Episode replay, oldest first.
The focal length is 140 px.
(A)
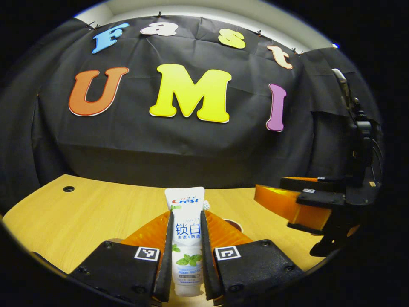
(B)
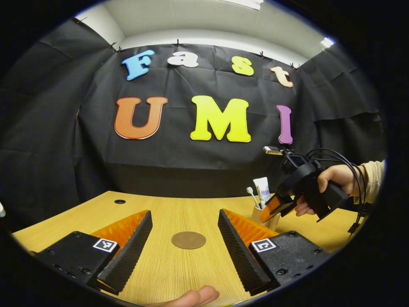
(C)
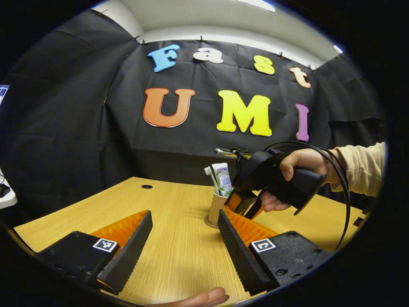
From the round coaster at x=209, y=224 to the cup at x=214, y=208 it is 5.5 cm.
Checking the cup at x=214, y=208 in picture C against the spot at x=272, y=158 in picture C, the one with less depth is the spot at x=272, y=158 in picture C.
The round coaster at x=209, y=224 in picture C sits 30.9 cm from the camera.
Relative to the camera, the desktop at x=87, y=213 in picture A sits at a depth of 24.7 cm.
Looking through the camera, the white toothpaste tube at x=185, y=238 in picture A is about 9.0 cm away.
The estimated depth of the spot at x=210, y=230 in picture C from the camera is 28.2 cm.
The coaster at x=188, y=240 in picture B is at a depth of 28.3 cm.
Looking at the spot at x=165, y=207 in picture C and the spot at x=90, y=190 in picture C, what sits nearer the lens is the spot at x=165, y=207 in picture C.
